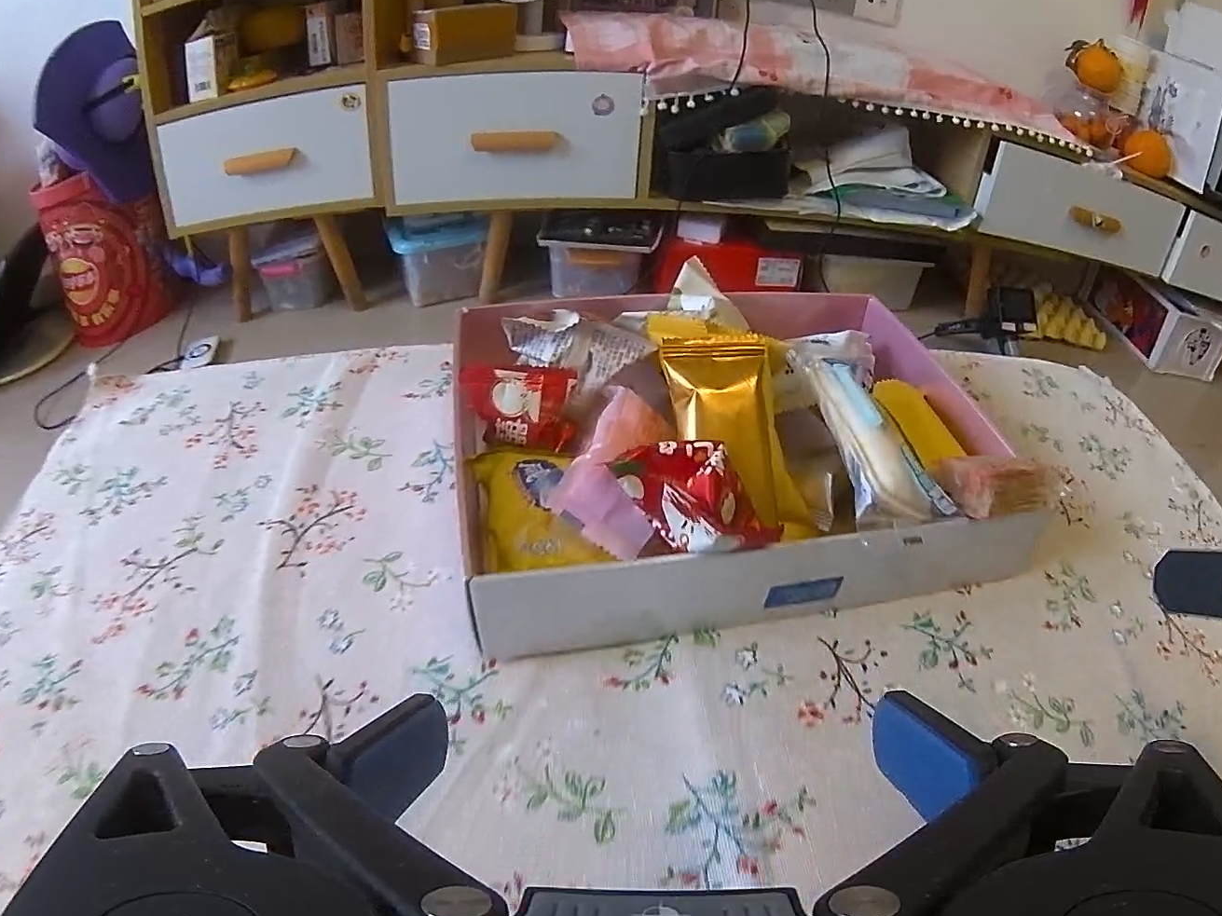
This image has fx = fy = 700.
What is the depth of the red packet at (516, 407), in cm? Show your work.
True size ≈ 3.4 cm
Endpoints: (516, 445), (518, 366)
Size in pixels = √((518 - 516)² + (445 - 366)²) = 79 px
Distance from the camera = focal length × true size / size in pixels = 700 × 3.4 / 79 = 30.1 cm
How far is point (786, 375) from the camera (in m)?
0.319
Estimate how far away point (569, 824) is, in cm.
21.3
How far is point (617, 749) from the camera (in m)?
0.233
